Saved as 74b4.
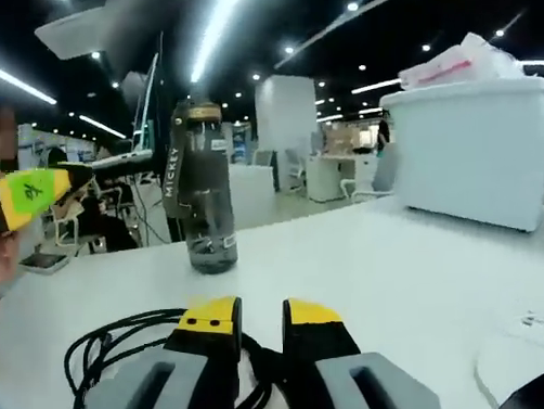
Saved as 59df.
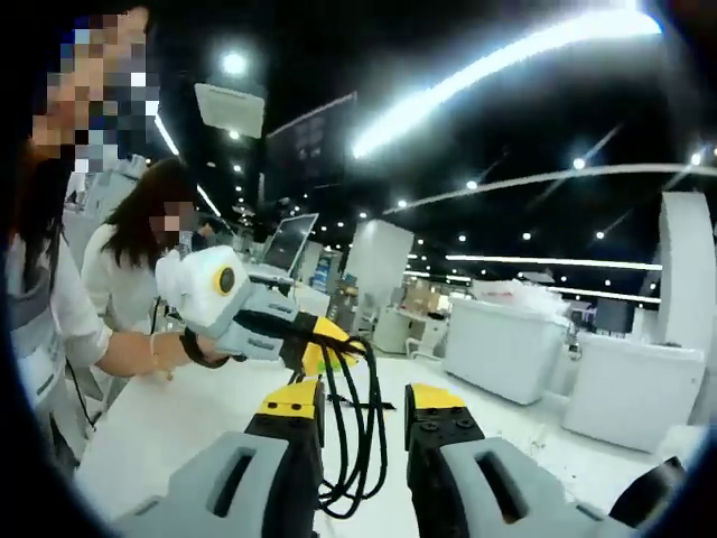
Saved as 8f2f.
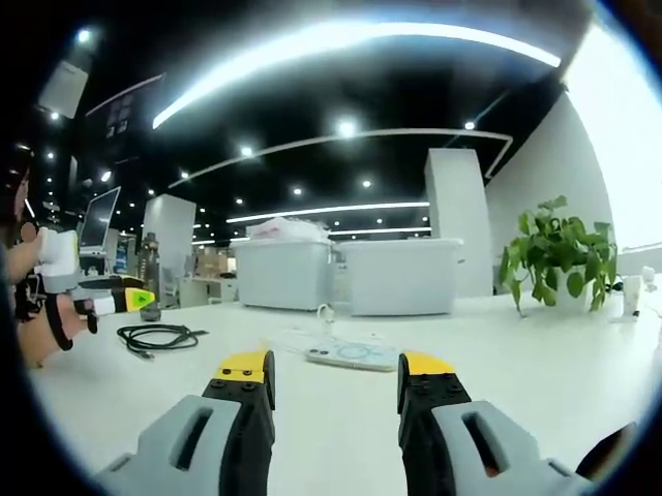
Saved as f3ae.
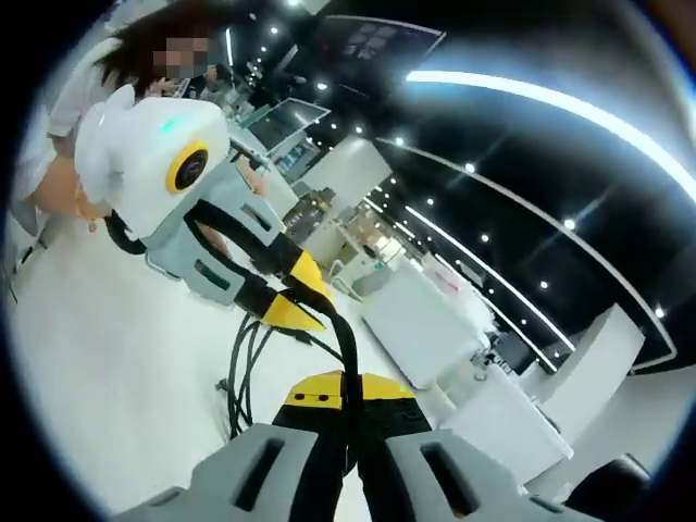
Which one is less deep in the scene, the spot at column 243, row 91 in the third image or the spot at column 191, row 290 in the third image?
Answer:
spot at column 243, row 91 in the third image
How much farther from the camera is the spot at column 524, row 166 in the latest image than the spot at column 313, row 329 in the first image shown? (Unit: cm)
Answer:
204.1
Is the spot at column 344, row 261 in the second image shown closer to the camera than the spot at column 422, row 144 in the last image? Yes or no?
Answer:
no
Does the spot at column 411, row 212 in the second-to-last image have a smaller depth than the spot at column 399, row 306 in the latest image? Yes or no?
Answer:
no
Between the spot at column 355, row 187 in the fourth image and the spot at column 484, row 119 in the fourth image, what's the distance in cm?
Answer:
334.6
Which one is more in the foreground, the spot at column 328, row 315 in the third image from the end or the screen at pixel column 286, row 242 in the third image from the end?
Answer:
spot at column 328, row 315 in the third image from the end
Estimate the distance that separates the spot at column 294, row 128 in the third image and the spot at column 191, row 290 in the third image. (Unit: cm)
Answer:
320.4
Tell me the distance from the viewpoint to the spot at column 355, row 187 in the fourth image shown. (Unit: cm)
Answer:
501.6
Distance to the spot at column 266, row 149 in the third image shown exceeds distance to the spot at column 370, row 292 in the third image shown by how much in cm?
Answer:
233.6
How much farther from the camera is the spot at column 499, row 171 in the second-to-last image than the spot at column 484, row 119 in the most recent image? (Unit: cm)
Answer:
111.2
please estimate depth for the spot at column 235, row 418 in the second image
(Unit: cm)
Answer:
23.5
